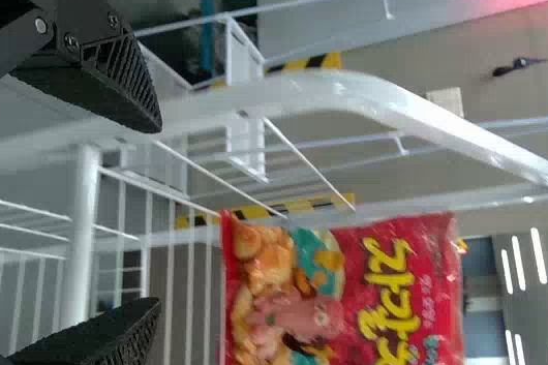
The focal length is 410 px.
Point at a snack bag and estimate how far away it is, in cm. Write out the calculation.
Location: (357, 305)
Opposite edges: (227, 314), (460, 307)
Size in the image = sqrt((460 - 227)^2 + (314 - 307)^2) = 233 px
True size ≈ 20.6 cm
Depth = focal length * true size / size in the image = 410 * 20.6 / 233 = 36.2 cm
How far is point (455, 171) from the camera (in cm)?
140.5
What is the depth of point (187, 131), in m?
0.221
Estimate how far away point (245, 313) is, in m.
0.338
